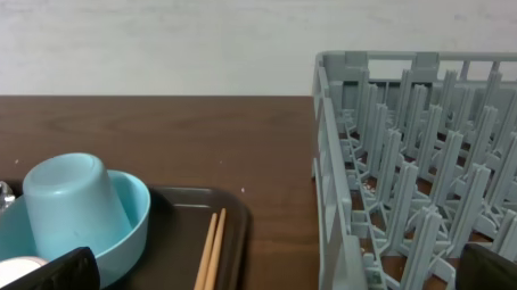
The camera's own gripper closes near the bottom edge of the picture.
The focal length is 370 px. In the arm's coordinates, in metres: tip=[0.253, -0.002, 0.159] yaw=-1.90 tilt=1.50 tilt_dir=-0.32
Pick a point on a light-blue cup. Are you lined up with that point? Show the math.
Light-blue cup: at (79, 218)
Where the gripper would land if lowered straight down: below the picture
Offset right in the picture ≈ -0.142 m
Offset up in the picture ≈ 0.140 m
Picture right, in the arm's axes = (cos(yaw), sin(yaw)) = (cos(-1.90), sin(-1.90)) = (-0.323, -0.946)
Picture up, in the arm's axes = (-sin(yaw), cos(yaw)) = (0.946, -0.323)
Move = offset right × picture right + offset up × picture up = -0.142 × (-0.323, -0.946) + 0.140 × (0.946, -0.323) = (0.178, 0.089) m
New position = tip + move = (0.253, -0.002) + (0.178, 0.089) = (0.431, 0.087) m
Distance to move = √(0.178² + 0.089²) = 0.199 m
Lined up (within 0.02 m)? 0.199 ≥ 0.02, so no
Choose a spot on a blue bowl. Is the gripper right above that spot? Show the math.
Blue bowl: at (10, 241)
Where the gripper would land if lowered straight down: below the picture
Offset right in the picture ≈ -0.204 m
Offset up in the picture ≈ 0.144 m
Picture right, in the arm's axes = (cos(yaw), sin(yaw)) = (cos(-1.90), sin(-1.90)) = (-0.323, -0.946)
Picture up, in the arm's axes = (-sin(yaw), cos(yaw)) = (0.946, -0.323)
Move = offset right × picture right + offset up × picture up = -0.204 × (-0.323, -0.946) + 0.144 × (0.946, -0.323) = (0.202, 0.146) m
New position = tip + move = (0.253, -0.002) + (0.202, 0.146) = (0.455, 0.144) m
Distance to move = √(0.202² + 0.146²) = 0.249 m
Lined up (within 0.02 m)? 0.249 ≥ 0.02, so no
